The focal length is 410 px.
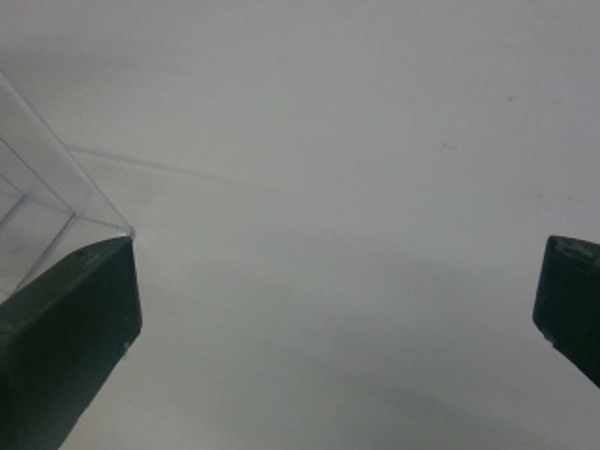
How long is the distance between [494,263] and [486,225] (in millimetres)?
19

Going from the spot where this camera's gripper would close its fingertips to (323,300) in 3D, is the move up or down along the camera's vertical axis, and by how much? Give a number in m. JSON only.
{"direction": "down", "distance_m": 0.025}

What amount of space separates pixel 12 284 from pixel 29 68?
207 millimetres

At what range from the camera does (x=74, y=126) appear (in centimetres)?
26.9

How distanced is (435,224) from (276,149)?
0.317 ft

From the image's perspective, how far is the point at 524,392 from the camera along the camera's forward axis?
0.148 metres

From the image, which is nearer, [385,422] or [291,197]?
[385,422]

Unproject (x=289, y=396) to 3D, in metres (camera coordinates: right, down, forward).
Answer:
(-0.004, 0.067, 0.157)

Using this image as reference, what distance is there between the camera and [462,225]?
18.8cm

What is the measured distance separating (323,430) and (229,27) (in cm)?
28.6

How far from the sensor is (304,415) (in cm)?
15.3

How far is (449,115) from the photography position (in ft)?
0.749

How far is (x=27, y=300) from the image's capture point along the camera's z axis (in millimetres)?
61

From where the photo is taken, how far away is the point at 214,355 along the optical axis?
170 millimetres

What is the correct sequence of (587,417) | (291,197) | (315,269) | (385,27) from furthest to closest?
(385,27) → (291,197) → (315,269) → (587,417)

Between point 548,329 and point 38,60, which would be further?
point 38,60

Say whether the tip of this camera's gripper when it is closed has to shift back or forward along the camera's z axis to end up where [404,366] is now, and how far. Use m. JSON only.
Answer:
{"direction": "forward", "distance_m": 0.046}

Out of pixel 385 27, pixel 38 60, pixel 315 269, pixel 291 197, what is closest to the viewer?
pixel 315 269

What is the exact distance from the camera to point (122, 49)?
0.315m

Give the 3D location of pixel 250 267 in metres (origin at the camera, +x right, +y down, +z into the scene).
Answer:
(-0.023, 0.020, 0.191)

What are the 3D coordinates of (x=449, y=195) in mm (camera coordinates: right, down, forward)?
(73, -14, 199)

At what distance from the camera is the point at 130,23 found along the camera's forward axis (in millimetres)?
338

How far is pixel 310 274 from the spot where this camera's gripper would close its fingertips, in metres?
0.074

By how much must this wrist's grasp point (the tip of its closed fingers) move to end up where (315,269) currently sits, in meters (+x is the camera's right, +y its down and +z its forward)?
(-0.001, 0.012, 0.074)

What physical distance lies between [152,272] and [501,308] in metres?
0.157

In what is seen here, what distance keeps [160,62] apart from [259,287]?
0.204 metres

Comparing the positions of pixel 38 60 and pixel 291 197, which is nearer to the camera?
pixel 291 197
